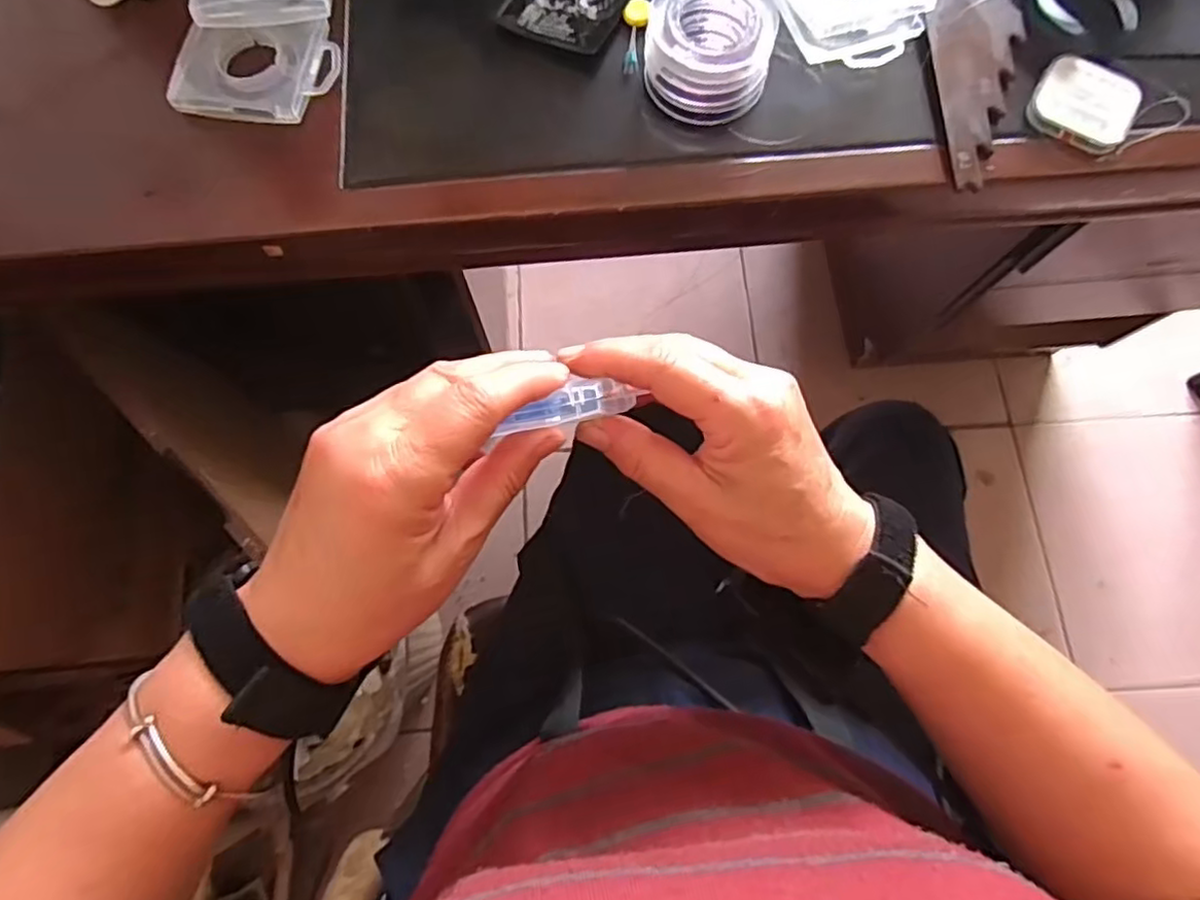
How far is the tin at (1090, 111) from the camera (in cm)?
38.6
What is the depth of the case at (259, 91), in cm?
39.6
